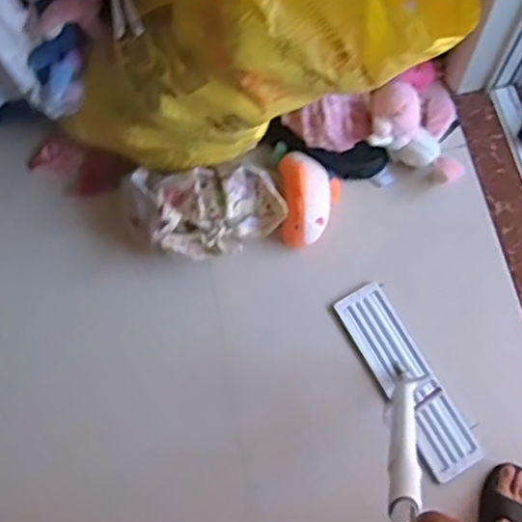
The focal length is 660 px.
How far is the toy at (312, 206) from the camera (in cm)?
145.8
